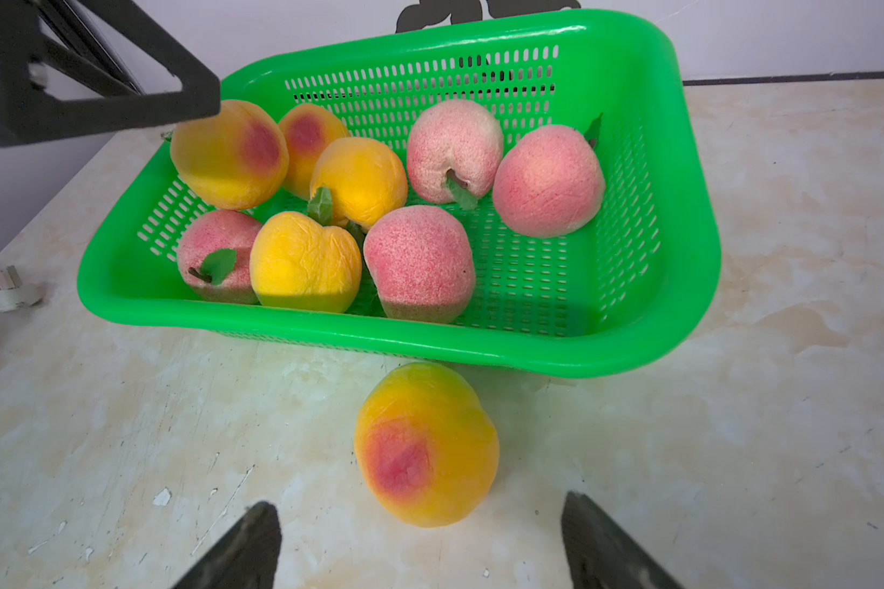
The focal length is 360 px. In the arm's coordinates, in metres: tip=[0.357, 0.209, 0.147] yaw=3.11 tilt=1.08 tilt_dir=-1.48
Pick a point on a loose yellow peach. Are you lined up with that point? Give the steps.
Loose yellow peach: pixel (426, 442)
Going straight down, the gripper lands at: (474, 555)
Error right in the image: about -0.012 m
Error up in the image: about 0.038 m
Image right, in the arm's axes = (cos(yaw), sin(yaw)) = (cos(3.11), sin(3.11)) = (-1.000, 0.032)
Image up, in the arm's axes = (-sin(yaw), cos(yaw)) = (-0.032, -1.000)
Move = error right * image right + error up * image up = -0.012 * (-1.000, 0.032) + 0.038 * (-0.032, -1.000) = (0.011, -0.038) m
Target = tip + move = (0.357, 0.209) + (0.011, -0.038) = (0.368, 0.171) m
Length of the move = sqrt(0.011^2 + (-0.038)^2) = 0.040 m
Lined up (within 0.02 m)? 0.040 >= 0.02, so no
